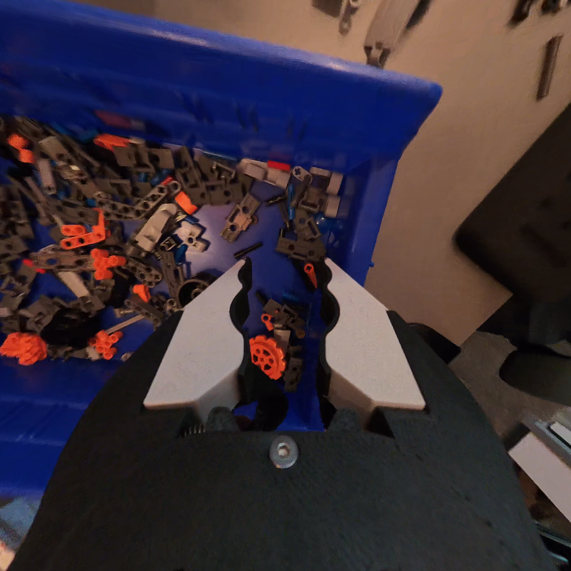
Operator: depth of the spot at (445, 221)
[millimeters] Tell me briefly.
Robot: Relative to the camera, the spot at (445, 221) sits at a depth of 187 millimeters.
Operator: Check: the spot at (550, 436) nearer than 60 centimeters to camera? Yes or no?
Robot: No.
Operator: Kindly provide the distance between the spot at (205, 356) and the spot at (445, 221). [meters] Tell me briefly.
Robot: The spot at (445, 221) lies at a distance from the spot at (205, 356) of about 0.201 meters.
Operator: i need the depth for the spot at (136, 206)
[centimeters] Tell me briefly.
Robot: The spot at (136, 206) appears at a camera distance of 16.4 centimeters.
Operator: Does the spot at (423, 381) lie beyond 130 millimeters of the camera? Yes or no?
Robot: No.
